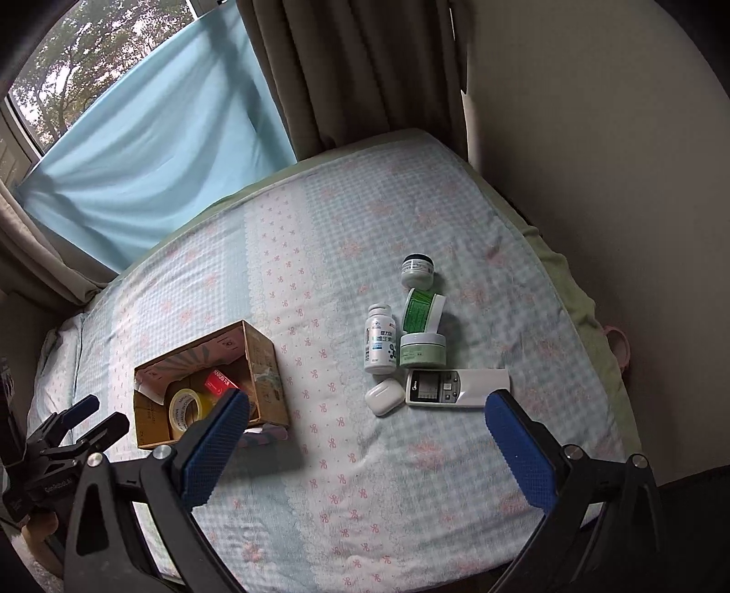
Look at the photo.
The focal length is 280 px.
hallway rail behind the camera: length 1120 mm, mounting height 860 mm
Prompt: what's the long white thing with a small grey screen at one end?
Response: It's a remote control, the kind used for an air conditioner.

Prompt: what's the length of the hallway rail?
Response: The hallway rail is 1120 mm long.

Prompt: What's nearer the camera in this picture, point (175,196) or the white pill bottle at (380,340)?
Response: white pill bottle at (380,340)

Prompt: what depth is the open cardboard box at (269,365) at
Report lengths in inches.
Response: 17.7

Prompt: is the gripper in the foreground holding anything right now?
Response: No, its blue-padded jaws are open and empty.

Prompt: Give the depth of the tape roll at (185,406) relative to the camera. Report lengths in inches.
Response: 18.5

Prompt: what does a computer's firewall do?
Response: Filters network traffic

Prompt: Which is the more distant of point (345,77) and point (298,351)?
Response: point (345,77)

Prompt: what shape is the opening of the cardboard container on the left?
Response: Its opening is roughly rectangular.

